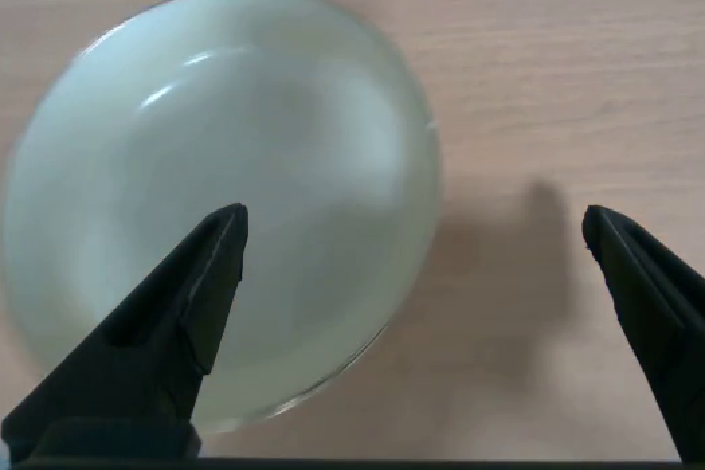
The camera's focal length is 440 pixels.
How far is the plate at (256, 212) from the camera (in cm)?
17.5
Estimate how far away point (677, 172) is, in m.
0.166
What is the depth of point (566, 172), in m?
0.172
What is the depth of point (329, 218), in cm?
17.6
